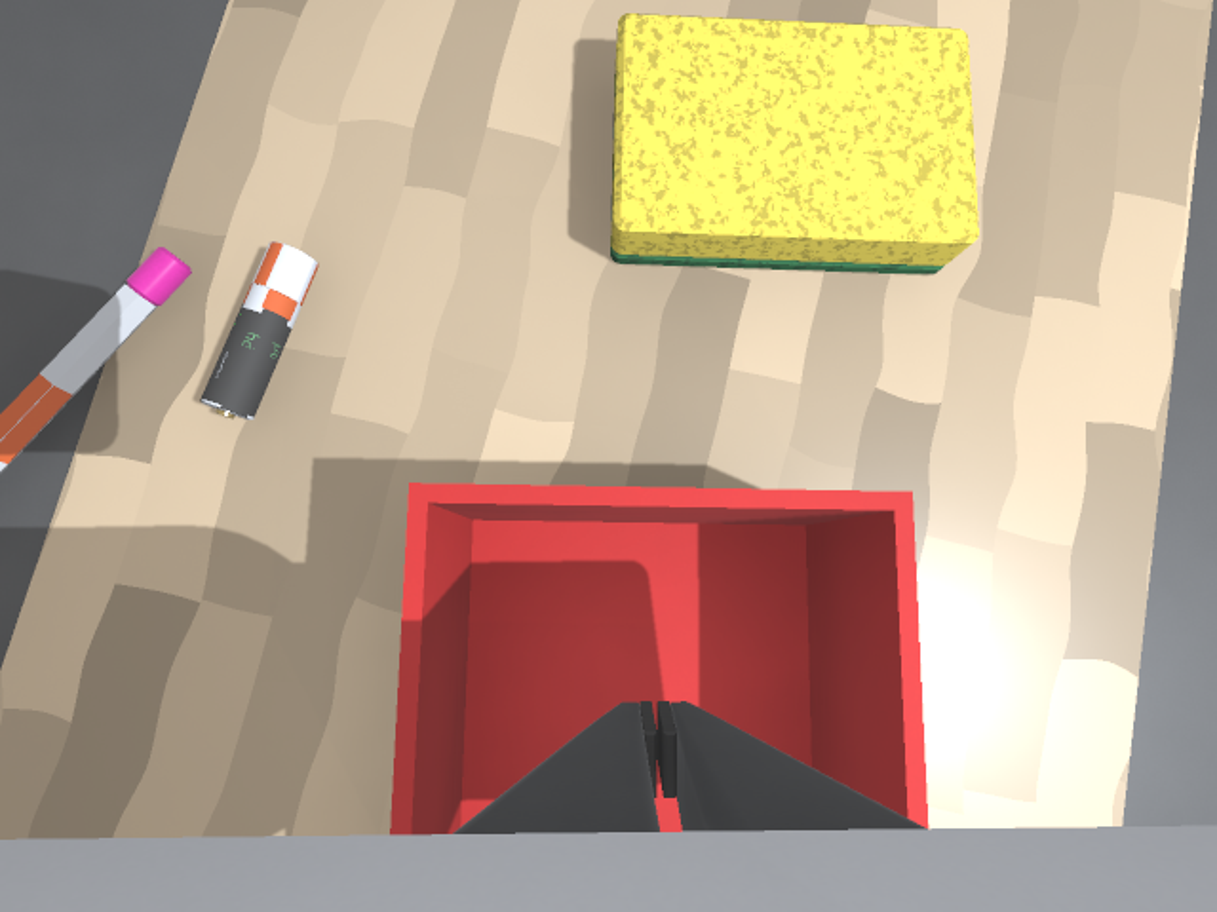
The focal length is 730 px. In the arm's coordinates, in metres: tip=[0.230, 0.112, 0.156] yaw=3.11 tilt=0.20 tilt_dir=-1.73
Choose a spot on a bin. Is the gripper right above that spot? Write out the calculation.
Bin: at (653, 629)
Going straight down, the gripper lands at: (634, 682)
Offset right in the picture ≈ 0.006 m
Offset up in the picture ≈ 0.014 m
Picture right, in the arm's axes = (cos(yaw), sin(yaw)) = (cos(3.11), sin(3.11)) = (-1.000, 0.032)
Picture up, in the arm's axes = (-sin(yaw), cos(yaw)) = (-0.032, -1.000)
Move = offset right × picture right + offset up × picture up = 0.006 × (-1.000, 0.032) + 0.014 × (-0.032, -1.000) = (-0.006, -0.014) m
Goal = tip + move = (0.230, 0.112) + (-0.006, -0.014) = (0.224, 0.098) m
Length of the move = √((-0.006)² + (-0.014)²) = 0.015 m
Lined up (within 0.02 m)? 0.015 < 0.02, so yes
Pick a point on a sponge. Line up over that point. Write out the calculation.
Sponge: at (792, 145)
Going straight down, the gripper lands at: (634, 682)
Offset right in the picture ≈ 0.045 m
Offset up in the picture ≈ 0.148 m
Picture right, in the arm's axes = (cos(yaw), sin(yaw)) = (cos(3.11), sin(3.11)) = (-1.000, 0.032)
Picture up, in the arm's axes = (-sin(yaw), cos(yaw)) = (-0.032, -1.000)
Move = offset right × picture right + offset up × picture up = 0.045 × (-1.000, 0.032) + 0.148 × (-0.032, -1.000) = (-0.050, -0.147) m
Goal = tip + move = (0.230, 0.112) + (-0.050, -0.147) = (0.180, -0.035) m
Length of the move = √((-0.050)² + (-0.147)²) = 0.155 m
Lined up already (within 0.02 m)? 0.155 ≥ 0.02, so no
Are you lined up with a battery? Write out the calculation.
Battery: at (259, 331)
Going straight down, the gripper lands at: (634, 682)
Offset right in the picture ≈ -0.103 m
Offset up in the picture ≈ 0.098 m
Picture right, in the arm's axes = (cos(yaw), sin(yaw)) = (cos(3.11), sin(3.11)) = (-1.000, 0.032)
Picture up, in the arm's axes = (-sin(yaw), cos(yaw)) = (-0.032, -1.000)
Move = offset right × picture right + offset up × picture up = -0.103 × (-1.000, 0.032) + 0.098 × (-0.032, -1.000) = (0.100, -0.101) m
Goal = tip + move = (0.230, 0.112) + (0.100, -0.101) = (0.330, 0.011) m
Length of the move = √(0.100² + (-0.101)²) = 0.142 m
Lined up (within 0.02 m)? 0.142 ≥ 0.02, so no
